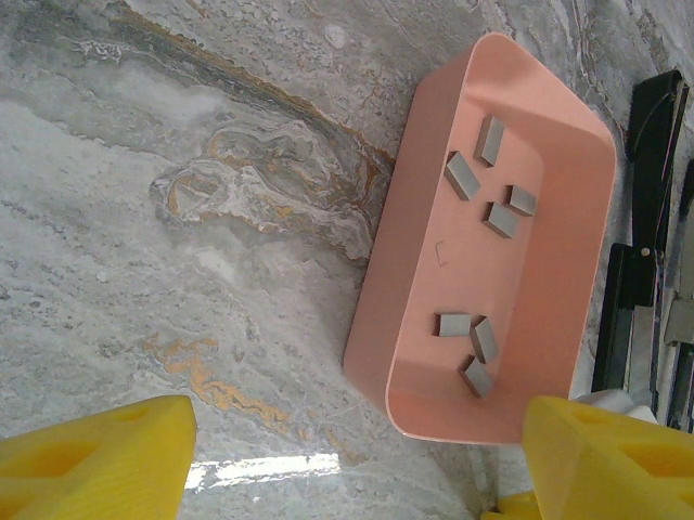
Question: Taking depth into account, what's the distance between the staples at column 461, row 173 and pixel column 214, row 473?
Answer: 0.186 m

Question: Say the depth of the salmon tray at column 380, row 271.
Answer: 0.195 m

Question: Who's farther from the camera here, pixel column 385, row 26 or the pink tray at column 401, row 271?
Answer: Pixel column 385, row 26

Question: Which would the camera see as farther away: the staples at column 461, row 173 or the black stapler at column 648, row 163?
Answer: The black stapler

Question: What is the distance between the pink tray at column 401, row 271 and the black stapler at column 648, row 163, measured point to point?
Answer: 0.271 m

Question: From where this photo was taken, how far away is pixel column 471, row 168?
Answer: 0.241 m

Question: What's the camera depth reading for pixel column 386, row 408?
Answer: 0.165 m

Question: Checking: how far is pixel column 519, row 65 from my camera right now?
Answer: 0.204 m

